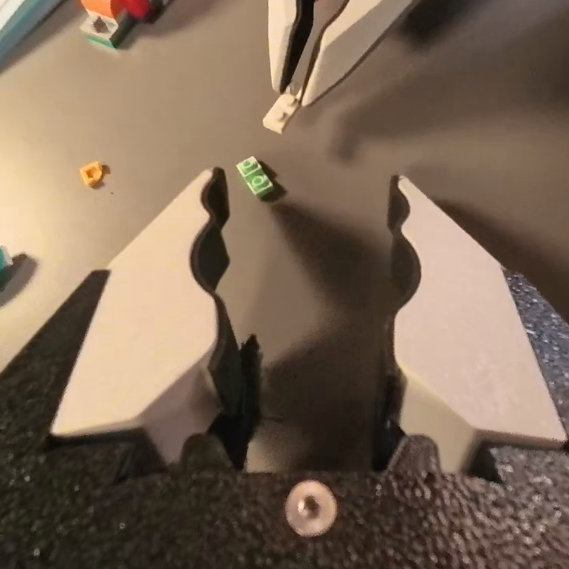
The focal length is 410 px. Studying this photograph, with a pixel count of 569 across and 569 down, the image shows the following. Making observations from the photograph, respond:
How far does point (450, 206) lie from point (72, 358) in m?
0.134

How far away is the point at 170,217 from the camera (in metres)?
0.109

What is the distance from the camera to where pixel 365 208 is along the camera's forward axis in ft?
0.513

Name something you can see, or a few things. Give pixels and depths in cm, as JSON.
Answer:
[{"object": "table", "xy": [508, 100], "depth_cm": 15.9}, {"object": "green plate", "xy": [261, 178], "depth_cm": 15.7}]

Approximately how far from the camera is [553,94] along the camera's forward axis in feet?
0.517

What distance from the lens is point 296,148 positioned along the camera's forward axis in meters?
0.164

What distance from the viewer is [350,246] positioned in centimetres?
15.4

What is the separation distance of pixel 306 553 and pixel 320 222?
11.9 cm

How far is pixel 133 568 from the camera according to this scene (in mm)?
51

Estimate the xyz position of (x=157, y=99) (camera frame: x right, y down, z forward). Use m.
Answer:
(-0.055, -0.083, 0.174)

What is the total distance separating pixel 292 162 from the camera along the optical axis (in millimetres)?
163

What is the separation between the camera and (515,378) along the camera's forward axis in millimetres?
71

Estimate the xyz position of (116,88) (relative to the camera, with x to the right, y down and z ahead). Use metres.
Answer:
(-0.074, -0.089, 0.177)
